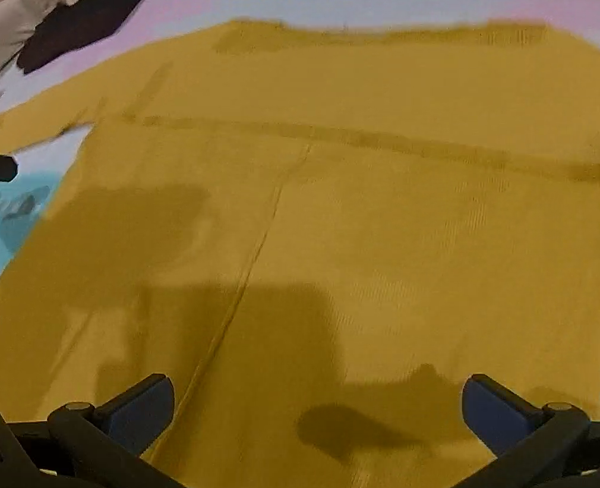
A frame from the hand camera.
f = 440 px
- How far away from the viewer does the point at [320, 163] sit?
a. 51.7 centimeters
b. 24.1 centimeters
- b.
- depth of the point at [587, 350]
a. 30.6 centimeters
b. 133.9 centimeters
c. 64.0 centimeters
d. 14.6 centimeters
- d.
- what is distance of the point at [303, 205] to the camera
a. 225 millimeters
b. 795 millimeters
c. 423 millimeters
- a.
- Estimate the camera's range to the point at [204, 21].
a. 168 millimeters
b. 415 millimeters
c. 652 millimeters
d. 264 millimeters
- b.
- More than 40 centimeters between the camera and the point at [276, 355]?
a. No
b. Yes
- a.
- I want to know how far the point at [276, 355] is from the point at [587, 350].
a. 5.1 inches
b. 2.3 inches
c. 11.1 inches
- a.
